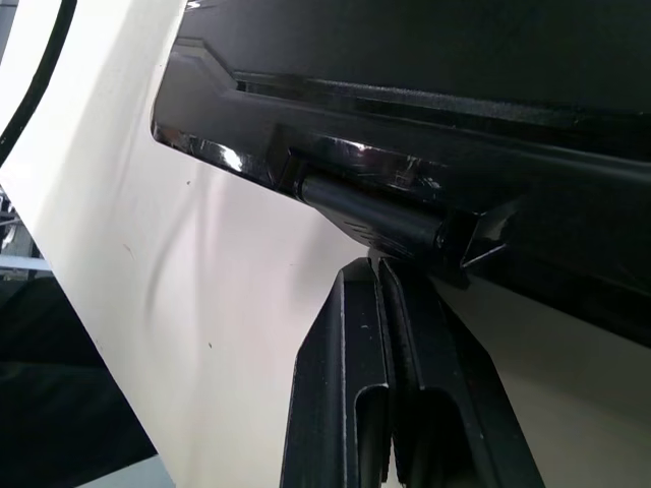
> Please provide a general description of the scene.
A dark, glossy plastic object with a hinged piece along its edge lies on a pale surface. The two jaws of a gripper extend from the bottom of the view towards that piece. A dark cable is visible at the upper left, and darker areas lie beyond the edge of the surface.
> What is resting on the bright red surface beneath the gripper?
The surface is not red but white or off-white, and a dark plastic object with a hinged piece is on it.
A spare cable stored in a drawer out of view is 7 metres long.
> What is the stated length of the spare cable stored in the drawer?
The spare cable is stated to be 7 metres long.
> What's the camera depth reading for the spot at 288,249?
12.1 cm.
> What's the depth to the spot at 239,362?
12.6 cm.
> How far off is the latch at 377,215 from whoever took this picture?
6.6 cm.
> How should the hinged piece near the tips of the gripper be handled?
It should be moved gently about its hinge, without being forced or twisted sideways.
